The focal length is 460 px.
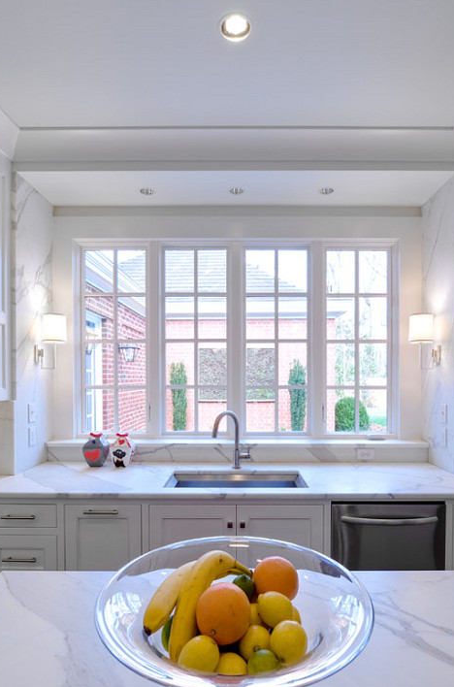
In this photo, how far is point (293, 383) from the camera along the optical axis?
3.12 meters

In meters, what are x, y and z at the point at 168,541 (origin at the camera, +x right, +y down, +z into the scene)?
(-0.29, 0.97, 2.16)

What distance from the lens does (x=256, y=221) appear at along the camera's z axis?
3.11 m

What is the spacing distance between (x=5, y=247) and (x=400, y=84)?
6.91 ft

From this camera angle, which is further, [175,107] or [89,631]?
[175,107]

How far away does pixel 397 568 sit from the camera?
2.10 metres

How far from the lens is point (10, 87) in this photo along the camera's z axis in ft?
7.22

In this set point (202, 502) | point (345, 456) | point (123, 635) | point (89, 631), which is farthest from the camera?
point (345, 456)

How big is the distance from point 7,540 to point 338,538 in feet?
5.28

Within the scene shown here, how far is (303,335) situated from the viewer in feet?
10.4

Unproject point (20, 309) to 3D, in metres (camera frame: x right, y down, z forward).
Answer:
(-1.16, -0.18, 2.65)

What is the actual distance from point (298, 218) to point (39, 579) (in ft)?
8.48

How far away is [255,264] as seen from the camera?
10.5ft

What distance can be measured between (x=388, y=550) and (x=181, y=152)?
2.31 metres

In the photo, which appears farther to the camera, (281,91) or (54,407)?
(54,407)

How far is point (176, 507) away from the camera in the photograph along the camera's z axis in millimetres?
2162

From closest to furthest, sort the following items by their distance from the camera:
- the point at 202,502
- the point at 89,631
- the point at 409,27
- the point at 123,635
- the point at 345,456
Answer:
the point at 123,635 < the point at 89,631 < the point at 409,27 < the point at 202,502 < the point at 345,456

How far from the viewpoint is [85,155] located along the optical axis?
103 inches

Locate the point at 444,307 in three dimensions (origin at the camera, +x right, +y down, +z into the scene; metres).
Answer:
(1.28, -0.20, 2.70)

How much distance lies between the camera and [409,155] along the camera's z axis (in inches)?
101

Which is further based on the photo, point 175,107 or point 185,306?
point 185,306

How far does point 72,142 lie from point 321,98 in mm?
1314

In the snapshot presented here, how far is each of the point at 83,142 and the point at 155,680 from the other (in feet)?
8.62
